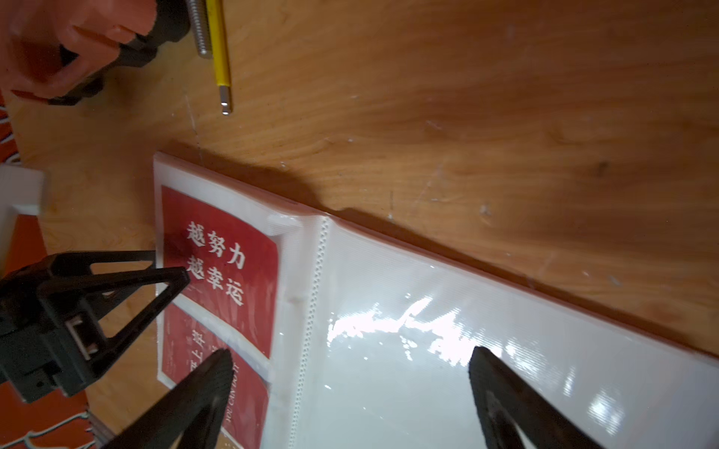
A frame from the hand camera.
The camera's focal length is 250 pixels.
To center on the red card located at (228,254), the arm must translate left.
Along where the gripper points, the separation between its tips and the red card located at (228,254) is 10.9 cm.
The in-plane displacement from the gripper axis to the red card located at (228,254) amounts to 10.3 cm to the left and 2.7 cm down.
